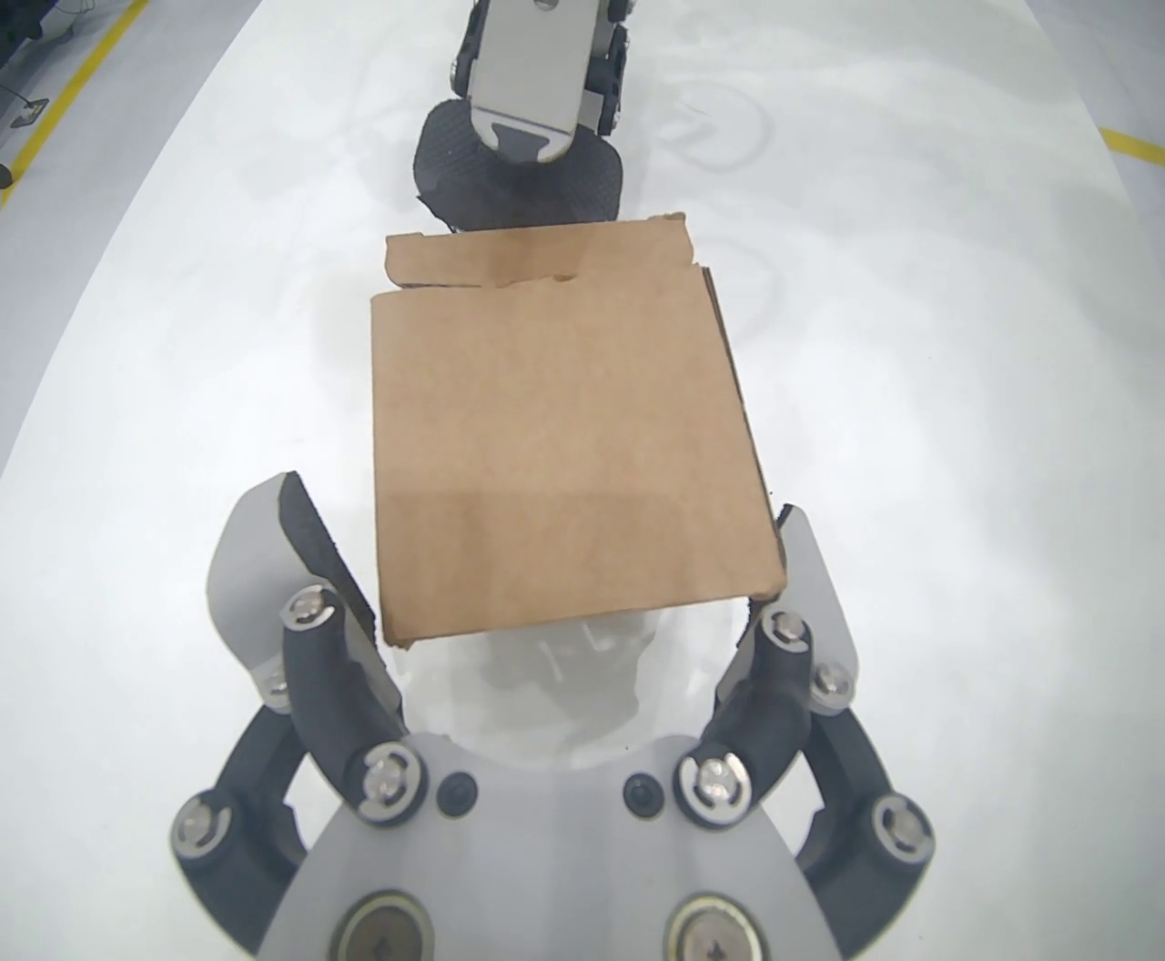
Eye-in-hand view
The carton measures 0.083 m across.
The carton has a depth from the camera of 0.095 m.
